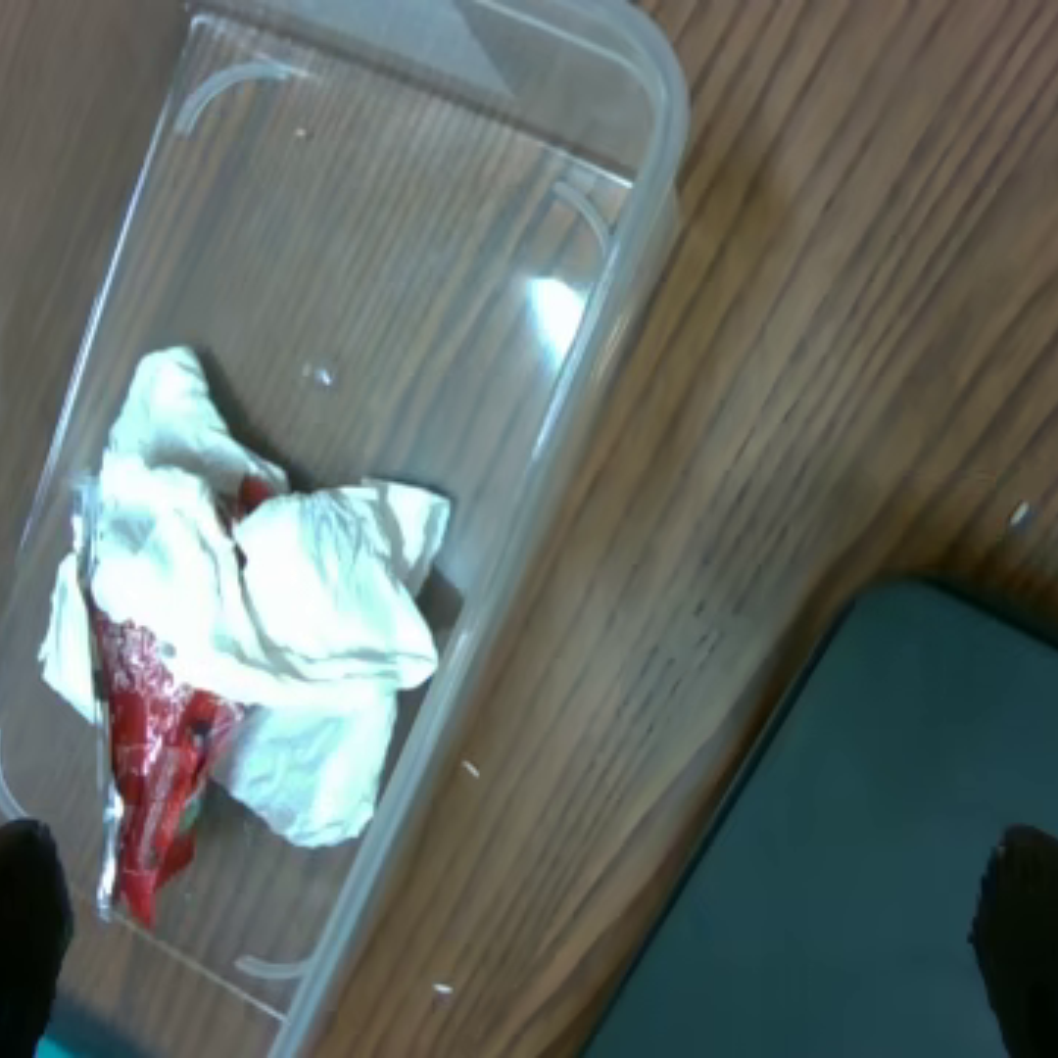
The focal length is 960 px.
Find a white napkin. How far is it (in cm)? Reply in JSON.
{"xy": [274, 601], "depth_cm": 26.0}
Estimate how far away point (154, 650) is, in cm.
27.2
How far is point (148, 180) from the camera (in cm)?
29.4
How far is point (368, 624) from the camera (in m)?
0.258
